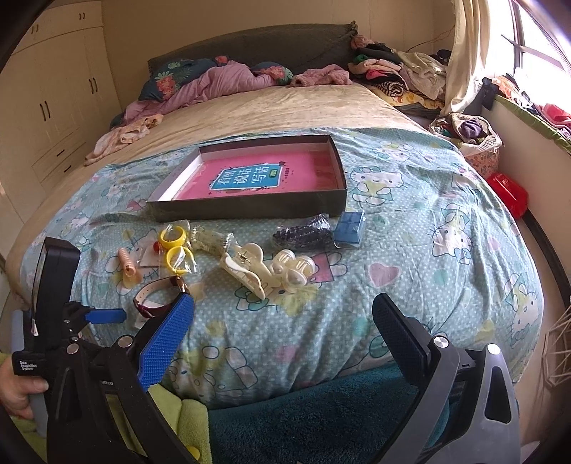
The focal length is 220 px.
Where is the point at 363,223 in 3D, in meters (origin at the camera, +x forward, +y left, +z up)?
(0.259, -0.099, 0.014)

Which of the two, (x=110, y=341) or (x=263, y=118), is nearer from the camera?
(x=110, y=341)

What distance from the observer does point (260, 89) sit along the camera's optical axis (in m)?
1.325

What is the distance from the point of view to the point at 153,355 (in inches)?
2.64

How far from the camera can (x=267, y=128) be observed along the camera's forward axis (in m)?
0.600

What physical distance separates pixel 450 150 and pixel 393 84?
1214 mm

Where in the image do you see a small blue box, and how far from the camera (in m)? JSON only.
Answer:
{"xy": [350, 228], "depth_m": 0.246}

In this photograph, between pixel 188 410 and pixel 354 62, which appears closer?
pixel 188 410

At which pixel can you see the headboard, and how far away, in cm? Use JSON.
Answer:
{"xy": [256, 48], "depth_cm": 147.3}

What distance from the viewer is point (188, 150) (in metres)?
0.544

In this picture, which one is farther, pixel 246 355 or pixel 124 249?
pixel 124 249

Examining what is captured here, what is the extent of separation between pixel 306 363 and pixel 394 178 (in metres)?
0.320

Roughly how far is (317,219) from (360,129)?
0.409m

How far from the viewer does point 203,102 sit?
4.219ft

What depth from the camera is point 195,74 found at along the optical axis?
119.7cm

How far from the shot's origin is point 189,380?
0.629ft

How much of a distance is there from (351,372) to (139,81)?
10.346 feet

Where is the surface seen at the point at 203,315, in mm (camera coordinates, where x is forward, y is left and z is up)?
(215, 87, -88)

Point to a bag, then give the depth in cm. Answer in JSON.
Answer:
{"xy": [303, 234], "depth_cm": 25.4}

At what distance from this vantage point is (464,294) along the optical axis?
188 millimetres
